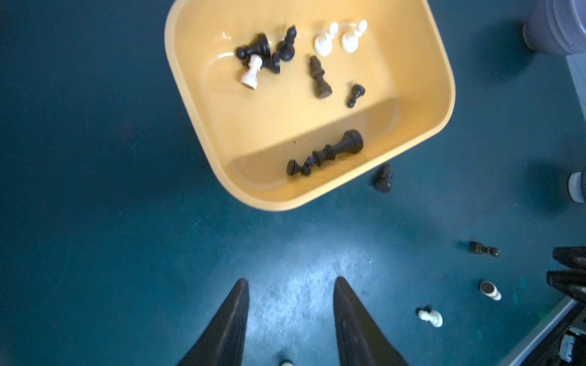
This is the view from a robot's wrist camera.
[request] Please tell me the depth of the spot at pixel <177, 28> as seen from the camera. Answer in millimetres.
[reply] 142 millimetres
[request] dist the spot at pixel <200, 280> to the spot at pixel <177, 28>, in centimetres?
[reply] 18.8 centimetres
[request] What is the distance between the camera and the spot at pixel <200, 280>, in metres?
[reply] 0.185 metres
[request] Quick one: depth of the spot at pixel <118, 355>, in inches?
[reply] 6.5 inches
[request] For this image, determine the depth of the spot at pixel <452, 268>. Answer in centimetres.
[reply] 26.9 centimetres
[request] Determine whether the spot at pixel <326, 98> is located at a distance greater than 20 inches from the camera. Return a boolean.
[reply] false
